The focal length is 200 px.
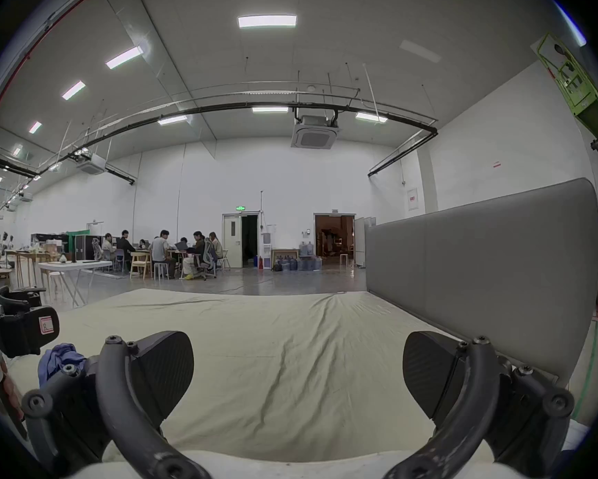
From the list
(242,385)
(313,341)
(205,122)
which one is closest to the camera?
(242,385)

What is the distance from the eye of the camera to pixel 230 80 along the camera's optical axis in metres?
3.890

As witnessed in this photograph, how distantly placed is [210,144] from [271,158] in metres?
2.500

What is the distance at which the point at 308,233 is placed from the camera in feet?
24.457

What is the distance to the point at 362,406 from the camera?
0.330 meters

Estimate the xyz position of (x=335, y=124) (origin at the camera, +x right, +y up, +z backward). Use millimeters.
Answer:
(805, 2540, -3815)

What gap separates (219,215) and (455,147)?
940.5cm

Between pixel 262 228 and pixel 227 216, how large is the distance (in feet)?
4.934

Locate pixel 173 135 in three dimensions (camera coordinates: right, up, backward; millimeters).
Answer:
(-5083, 4208, -6177)

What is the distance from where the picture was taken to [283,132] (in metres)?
7.110

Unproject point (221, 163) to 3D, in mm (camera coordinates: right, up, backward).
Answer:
(-3101, 3049, -7146)

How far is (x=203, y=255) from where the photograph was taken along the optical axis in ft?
15.348

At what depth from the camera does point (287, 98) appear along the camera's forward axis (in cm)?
485.0

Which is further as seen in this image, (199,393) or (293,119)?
(293,119)

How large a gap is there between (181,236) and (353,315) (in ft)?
25.128

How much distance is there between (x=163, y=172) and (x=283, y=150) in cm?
528.2

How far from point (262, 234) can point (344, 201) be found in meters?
3.485

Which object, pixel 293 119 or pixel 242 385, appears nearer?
pixel 242 385

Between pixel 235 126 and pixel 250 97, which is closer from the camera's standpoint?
pixel 250 97

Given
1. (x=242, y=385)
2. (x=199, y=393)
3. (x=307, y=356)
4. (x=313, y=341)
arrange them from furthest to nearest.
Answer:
1. (x=313, y=341)
2. (x=307, y=356)
3. (x=242, y=385)
4. (x=199, y=393)

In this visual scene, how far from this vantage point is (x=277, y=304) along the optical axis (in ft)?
3.980

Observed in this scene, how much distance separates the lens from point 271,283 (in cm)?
460.3

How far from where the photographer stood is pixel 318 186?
7573mm
